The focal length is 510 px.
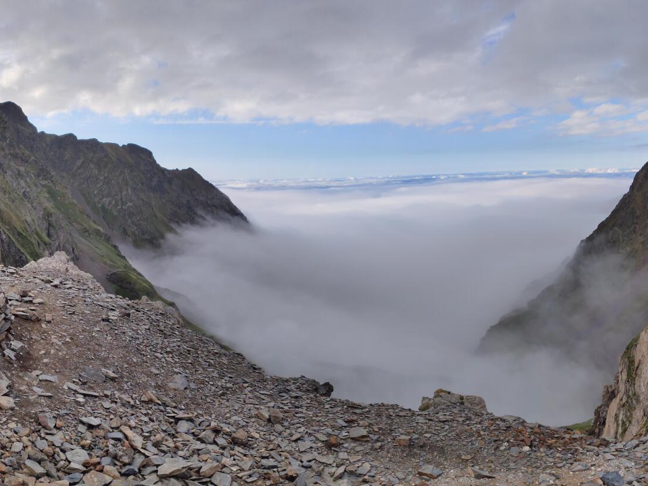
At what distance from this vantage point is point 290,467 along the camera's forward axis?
15292 millimetres

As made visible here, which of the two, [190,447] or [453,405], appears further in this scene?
[453,405]

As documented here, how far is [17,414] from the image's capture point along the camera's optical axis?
1325 centimetres

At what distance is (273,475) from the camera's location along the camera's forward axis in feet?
48.5

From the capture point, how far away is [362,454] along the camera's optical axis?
1725cm

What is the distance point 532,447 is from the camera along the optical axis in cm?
1719

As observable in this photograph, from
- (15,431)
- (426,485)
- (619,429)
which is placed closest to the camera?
(15,431)

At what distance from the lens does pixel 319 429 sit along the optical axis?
1918 centimetres

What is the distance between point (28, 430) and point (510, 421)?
1693 cm

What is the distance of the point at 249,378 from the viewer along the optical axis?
78.4ft

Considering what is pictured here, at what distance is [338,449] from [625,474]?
8146 millimetres

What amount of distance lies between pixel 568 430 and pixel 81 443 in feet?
55.3

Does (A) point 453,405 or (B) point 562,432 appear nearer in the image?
(B) point 562,432

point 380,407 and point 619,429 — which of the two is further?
point 619,429

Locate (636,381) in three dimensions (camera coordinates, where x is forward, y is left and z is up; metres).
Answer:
(31.77, -17.57, -7.92)

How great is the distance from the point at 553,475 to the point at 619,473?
1671 millimetres

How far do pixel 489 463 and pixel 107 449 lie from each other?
11.4 meters

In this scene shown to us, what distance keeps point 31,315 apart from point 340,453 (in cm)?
1301

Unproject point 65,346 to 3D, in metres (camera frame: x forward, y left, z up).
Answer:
(18.81, 10.05, -4.00)

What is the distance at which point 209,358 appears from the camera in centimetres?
2435

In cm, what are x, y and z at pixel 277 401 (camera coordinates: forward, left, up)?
(2154, 206, -668)

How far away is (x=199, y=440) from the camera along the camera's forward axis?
15942 mm

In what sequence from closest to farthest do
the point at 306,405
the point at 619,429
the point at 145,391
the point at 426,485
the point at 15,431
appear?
1. the point at 15,431
2. the point at 426,485
3. the point at 145,391
4. the point at 306,405
5. the point at 619,429
